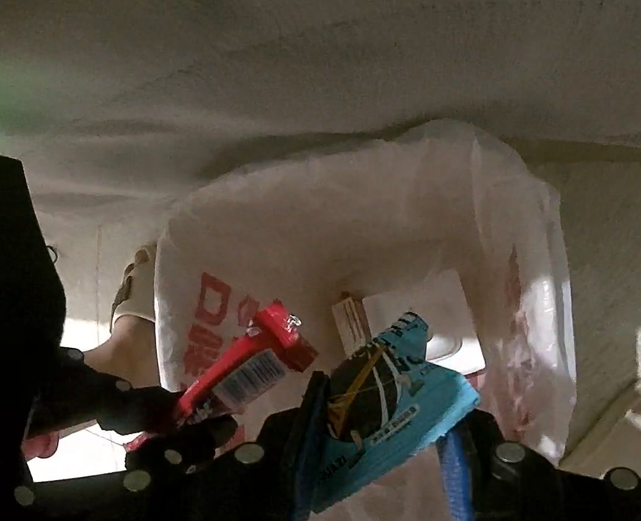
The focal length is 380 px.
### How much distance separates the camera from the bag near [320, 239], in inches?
approximately 11.7 inches

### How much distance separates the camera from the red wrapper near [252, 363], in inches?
approximately 6.1 inches

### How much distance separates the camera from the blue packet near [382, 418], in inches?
approximately 3.6 inches

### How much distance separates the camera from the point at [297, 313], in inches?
approximately 13.9 inches

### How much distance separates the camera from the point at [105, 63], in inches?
approximately 3.2 inches

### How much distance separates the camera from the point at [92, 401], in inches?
approximately 5.0 inches

